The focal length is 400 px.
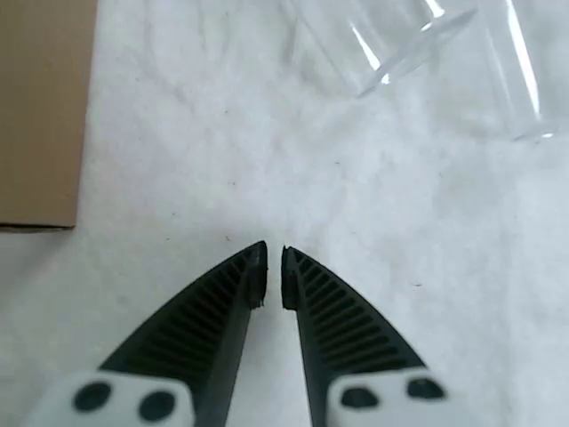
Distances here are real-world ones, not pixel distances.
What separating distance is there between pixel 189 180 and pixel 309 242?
2.33 inches

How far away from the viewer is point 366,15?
0.603 feet

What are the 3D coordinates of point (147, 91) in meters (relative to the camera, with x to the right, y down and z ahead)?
(-0.064, -0.055, 0.179)

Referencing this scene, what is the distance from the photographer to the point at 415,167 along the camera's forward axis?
18.6 cm

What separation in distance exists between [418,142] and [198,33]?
0.113 m

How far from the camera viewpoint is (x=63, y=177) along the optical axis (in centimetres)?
15.7

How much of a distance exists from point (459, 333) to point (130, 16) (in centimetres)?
20.6

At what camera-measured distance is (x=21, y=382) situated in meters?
0.163

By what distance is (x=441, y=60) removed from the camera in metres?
0.190

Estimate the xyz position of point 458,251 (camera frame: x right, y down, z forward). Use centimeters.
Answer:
(7.6, 1.7, 18.4)

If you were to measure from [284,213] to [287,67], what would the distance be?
67 millimetres

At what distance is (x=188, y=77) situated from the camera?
0.181 metres

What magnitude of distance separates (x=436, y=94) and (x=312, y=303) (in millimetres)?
129

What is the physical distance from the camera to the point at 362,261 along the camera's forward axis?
0.181 m

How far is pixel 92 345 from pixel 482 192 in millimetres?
183

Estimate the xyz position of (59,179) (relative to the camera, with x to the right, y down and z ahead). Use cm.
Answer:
(-8.9, -1.3, 15.4)

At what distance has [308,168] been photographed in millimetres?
180

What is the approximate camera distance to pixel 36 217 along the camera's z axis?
0.468ft
